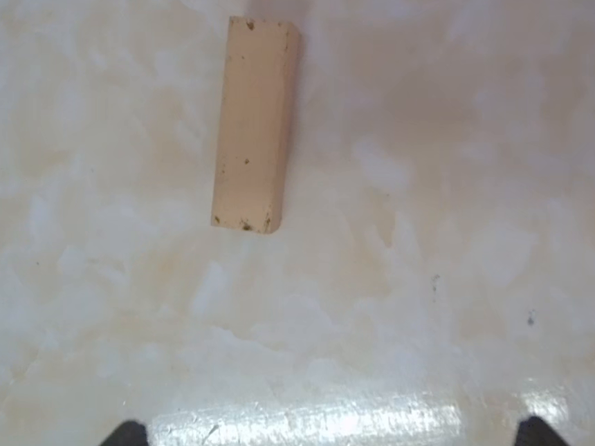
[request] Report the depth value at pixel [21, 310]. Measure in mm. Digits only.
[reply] 223
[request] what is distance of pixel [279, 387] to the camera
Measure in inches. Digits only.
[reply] 8.0
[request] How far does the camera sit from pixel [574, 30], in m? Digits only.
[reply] 0.162
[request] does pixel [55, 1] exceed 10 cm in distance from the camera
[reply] yep
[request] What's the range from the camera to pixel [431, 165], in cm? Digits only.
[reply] 18.0
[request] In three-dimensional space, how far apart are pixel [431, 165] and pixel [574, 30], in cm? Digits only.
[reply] 7.0
